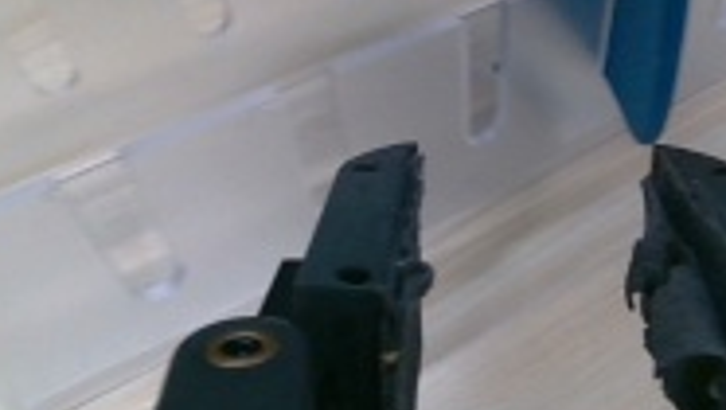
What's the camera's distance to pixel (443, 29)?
Roughly 15.9 cm from the viewpoint.

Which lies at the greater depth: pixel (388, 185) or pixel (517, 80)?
pixel (517, 80)

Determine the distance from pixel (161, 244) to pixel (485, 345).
I'd say 7.6 cm.

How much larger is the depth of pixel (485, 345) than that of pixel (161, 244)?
3.1 cm farther.

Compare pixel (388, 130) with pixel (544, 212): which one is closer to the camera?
Pixel (388, 130) is the nearer one.

